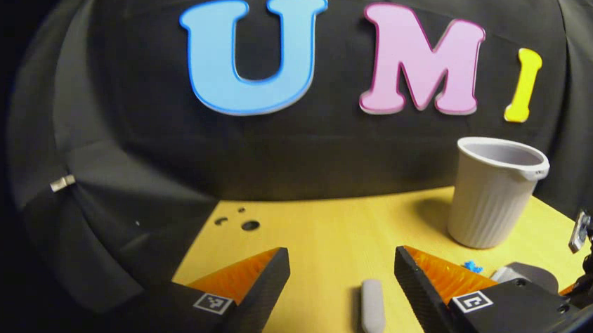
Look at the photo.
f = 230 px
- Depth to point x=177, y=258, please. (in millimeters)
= 485
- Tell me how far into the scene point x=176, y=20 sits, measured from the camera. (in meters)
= 0.384
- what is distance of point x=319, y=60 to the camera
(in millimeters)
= 452
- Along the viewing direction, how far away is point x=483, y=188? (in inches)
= 13.8
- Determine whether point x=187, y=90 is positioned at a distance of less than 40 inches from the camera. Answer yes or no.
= Yes.
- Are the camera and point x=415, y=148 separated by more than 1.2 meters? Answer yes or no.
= No.
